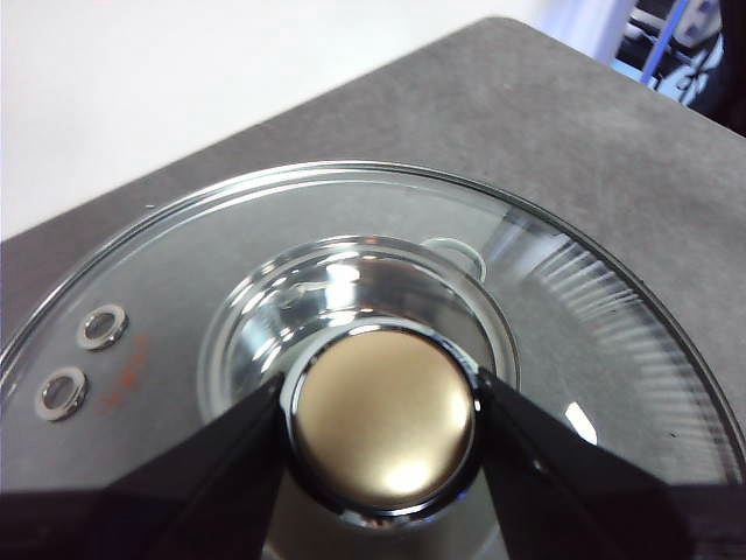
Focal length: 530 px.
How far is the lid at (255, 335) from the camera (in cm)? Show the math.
True size ≈ 22.2 cm
Opposite edges: (18, 335), (684, 335)
Size in the image = 684 - 18 = 666 px
Depth = focal length * true size / size in the image = 530 * 22.2 / 666 = 17.7 cm
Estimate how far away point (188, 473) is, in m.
0.083
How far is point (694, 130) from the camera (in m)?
0.818
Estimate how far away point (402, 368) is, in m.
0.110
